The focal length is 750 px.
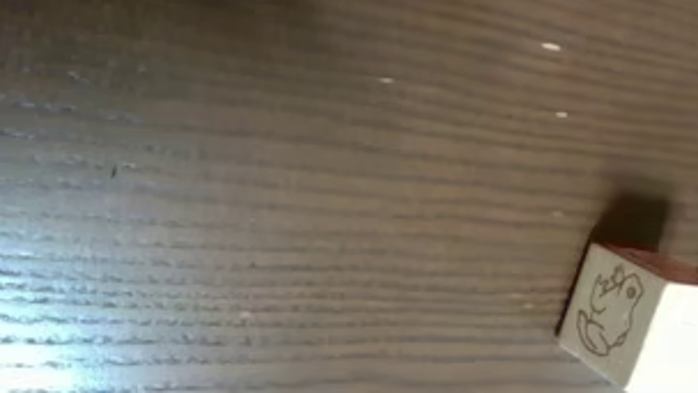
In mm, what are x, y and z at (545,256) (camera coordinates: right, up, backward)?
(52, -16, -195)

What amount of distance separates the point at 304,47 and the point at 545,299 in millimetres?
98

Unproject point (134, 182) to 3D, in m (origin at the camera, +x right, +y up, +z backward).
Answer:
(-0.040, 0.003, -0.144)

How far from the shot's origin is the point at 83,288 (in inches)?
5.76

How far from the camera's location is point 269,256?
0.528 feet

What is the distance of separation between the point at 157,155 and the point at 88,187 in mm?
14

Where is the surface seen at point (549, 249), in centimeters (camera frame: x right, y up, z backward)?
(5.3, -1.4, -19.5)

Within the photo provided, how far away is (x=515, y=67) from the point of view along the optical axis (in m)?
0.173

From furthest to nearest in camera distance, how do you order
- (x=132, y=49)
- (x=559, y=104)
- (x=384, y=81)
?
(x=559, y=104) → (x=384, y=81) → (x=132, y=49)

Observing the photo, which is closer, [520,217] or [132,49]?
[132,49]

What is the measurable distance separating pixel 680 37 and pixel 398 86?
0.085 metres

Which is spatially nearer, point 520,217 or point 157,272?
point 157,272

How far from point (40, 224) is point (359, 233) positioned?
6.5cm

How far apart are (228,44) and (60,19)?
0.096 feet

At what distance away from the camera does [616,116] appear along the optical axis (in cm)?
19.1

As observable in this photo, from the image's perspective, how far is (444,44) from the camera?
0.163 meters

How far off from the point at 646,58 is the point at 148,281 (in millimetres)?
134

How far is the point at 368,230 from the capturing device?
169mm

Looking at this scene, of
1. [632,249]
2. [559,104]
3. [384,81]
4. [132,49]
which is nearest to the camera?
[132,49]

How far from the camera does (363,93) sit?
0.158 metres

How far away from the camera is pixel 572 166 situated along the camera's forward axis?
7.44 inches

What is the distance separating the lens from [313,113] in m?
0.155
